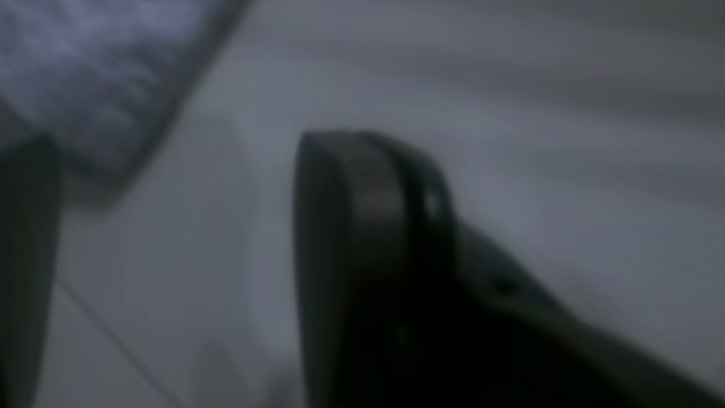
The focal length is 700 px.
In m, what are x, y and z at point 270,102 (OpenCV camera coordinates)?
(-0.020, -0.022, 0.147)

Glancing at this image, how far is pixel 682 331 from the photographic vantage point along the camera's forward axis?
141mm

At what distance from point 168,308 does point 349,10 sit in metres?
0.075

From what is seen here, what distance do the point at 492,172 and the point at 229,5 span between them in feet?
0.207

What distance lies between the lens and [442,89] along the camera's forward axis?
0.142m

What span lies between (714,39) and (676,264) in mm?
39

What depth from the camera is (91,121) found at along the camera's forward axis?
15.1 centimetres

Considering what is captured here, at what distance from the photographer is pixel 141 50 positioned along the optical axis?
0.148 metres

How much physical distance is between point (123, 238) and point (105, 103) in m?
0.031

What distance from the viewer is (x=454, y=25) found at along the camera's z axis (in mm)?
141

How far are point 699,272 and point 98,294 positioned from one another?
121 millimetres

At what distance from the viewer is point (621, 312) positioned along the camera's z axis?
5.59 inches

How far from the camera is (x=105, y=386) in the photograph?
157 millimetres

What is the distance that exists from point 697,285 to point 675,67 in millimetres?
39

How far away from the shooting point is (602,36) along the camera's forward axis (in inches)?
5.42

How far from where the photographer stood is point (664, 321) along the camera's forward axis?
5.59 inches

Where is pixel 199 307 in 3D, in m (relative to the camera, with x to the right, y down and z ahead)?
(-0.037, 0.023, 0.153)

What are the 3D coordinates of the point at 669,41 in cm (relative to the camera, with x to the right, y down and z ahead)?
(5.1, -2.8, 13.7)
